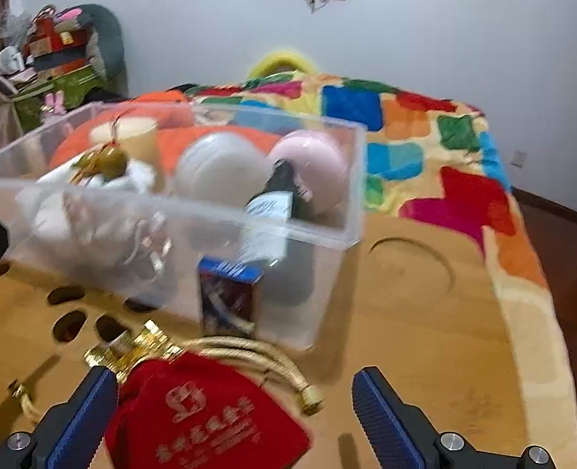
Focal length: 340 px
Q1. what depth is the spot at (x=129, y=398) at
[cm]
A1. 11.0 centimeters, roughly.

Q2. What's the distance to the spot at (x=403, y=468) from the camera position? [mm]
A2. Maybe 67 millimeters.

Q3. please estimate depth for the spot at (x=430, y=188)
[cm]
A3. 55.2 centimeters or so.

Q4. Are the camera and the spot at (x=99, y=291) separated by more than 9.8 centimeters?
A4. yes

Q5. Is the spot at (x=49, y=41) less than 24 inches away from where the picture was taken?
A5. no

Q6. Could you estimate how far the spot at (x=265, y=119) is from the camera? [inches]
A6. Maybe 10.4 inches.

